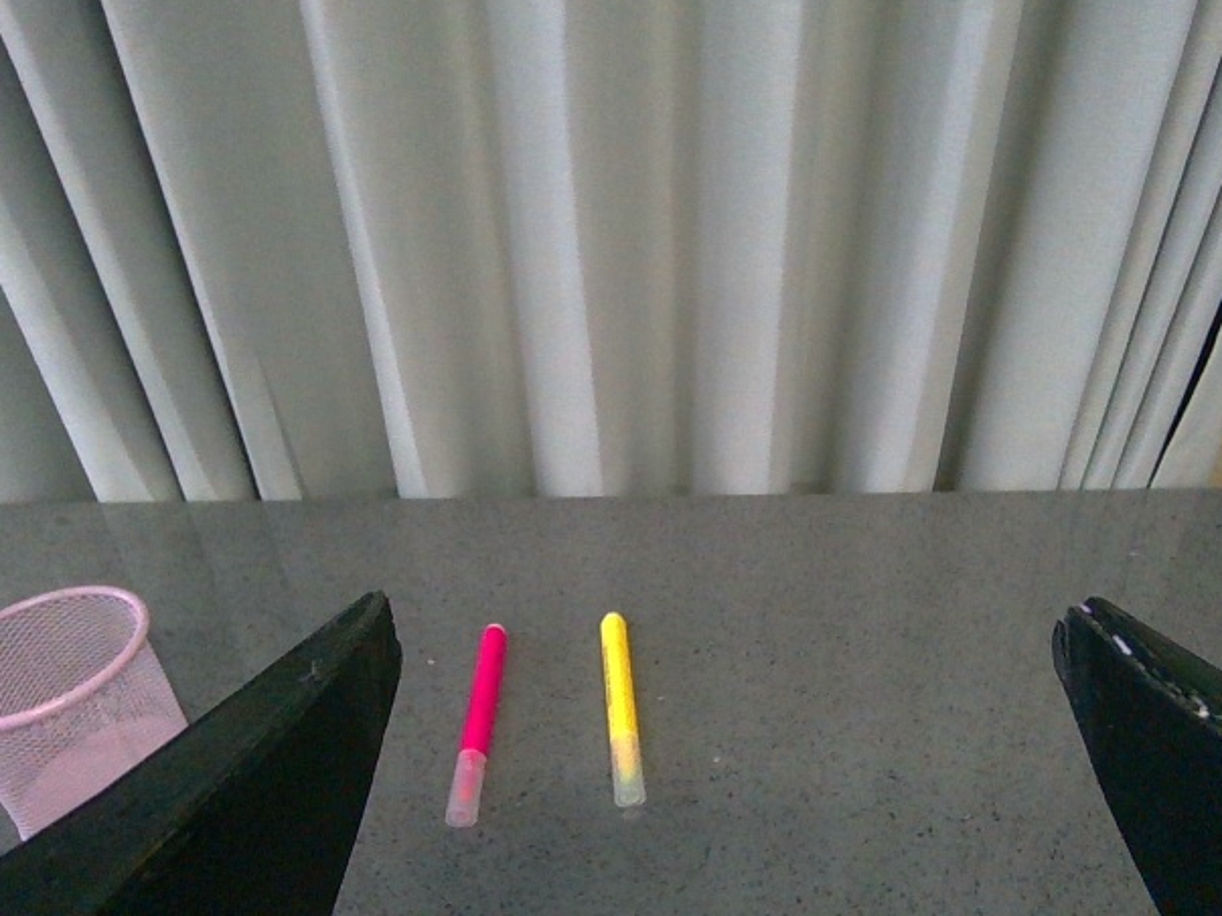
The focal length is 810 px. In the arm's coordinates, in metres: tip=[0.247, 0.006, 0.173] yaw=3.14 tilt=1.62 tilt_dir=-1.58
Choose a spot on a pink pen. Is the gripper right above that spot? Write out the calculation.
Pink pen: at (471, 765)
Going straight down, the gripper lands: below the picture
Offset right in the picture ~ -0.109 m
Offset up in the picture ~ 0.218 m
Picture right, in the arm's axes = (cos(yaw), sin(yaw)) = (cos(3.14), sin(3.14)) = (-1.000, 0.002)
Picture up, in the arm's axes = (-sin(yaw), cos(yaw)) = (-0.002, -1.000)
Move = offset right * picture right + offset up * picture up = -0.109 * (-1.000, 0.002) + 0.218 * (-0.002, -1.000) = (0.109, -0.218) m
Goal = tip + move = (0.247, 0.006) + (0.109, -0.218) = (0.356, -0.212) m
Length of the move = sqrt(0.109**2 + (-0.218)**2) = 0.244 m
Lined up (within 0.02 m)? 0.244 >= 0.02, so no
